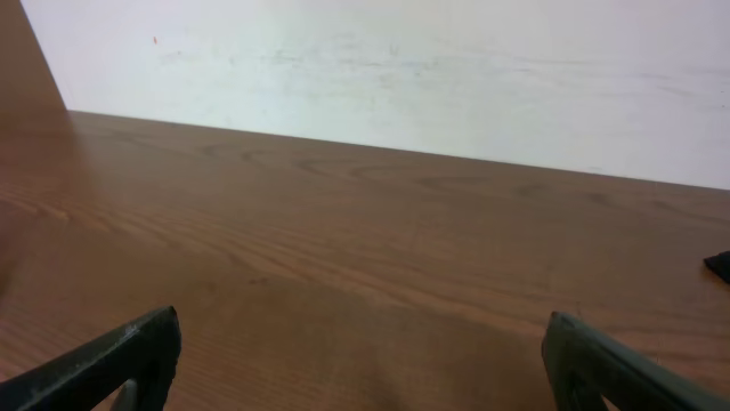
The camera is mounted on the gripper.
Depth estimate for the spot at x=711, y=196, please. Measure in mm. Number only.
485
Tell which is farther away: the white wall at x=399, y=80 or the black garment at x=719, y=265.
white wall
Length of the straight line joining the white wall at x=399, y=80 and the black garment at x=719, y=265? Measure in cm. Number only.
44.8
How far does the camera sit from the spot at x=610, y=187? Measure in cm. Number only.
51.3
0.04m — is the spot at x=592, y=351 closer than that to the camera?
No.
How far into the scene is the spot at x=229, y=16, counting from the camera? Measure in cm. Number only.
64.0
